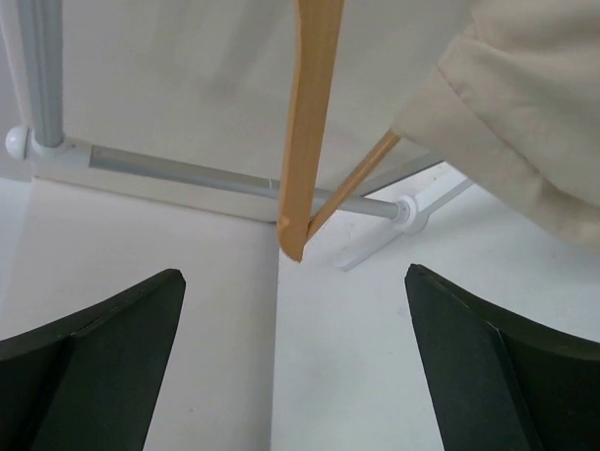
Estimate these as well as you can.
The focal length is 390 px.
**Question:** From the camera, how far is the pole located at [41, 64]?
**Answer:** approx. 0.234 metres

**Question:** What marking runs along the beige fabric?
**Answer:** A stitched seam.

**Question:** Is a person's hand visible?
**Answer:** No, none is visible.

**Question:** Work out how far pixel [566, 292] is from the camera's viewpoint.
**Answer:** approx. 0.388 metres

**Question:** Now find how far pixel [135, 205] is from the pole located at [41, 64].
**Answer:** approx. 0.695 metres

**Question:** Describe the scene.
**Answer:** A wooden hanger with beige fabric on it is seen close up, with grey metal rails and white joints behind it. Pale, plain surfaces fill the background. Two dark gripper fingers reach in from the lower corners.

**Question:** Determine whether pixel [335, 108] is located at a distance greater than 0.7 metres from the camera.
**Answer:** nope

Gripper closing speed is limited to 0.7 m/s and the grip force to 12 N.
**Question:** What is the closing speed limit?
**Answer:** The closing speed limit is 0.7 m/s.

